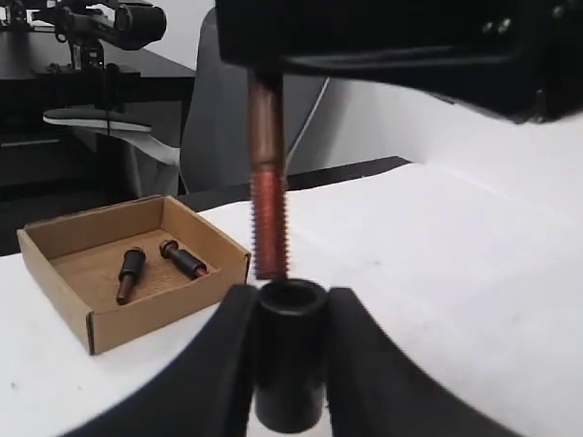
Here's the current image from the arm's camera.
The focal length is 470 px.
The sleeve at (x=291, y=367) is how far from the camera? Measure in inches. Round it. Answer in JSON.
=> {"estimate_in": 4}
Distance from camera to point (x=155, y=162): does it exceed 100in? Answer in JSON.
=> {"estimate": false}
Camera-to-point (x=315, y=113) range? Measure in inches. Round it. Answer in JSON.
=> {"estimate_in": 41}
How far away does point (x=244, y=45) sit from the point where this was shot? Measure in inches. Round it. Answer in JSON.
=> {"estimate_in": 4}
